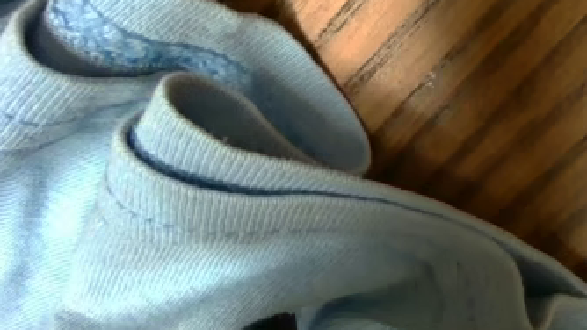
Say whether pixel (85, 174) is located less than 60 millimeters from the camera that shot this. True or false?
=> false
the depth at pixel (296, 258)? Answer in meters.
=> approx. 0.087 meters
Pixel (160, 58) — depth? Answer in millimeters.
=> approx. 86 millimeters
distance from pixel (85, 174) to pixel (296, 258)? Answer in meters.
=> approx. 0.038 meters
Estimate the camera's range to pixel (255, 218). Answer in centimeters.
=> approx. 8.5 centimeters
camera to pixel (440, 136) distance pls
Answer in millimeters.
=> approx. 86 millimeters
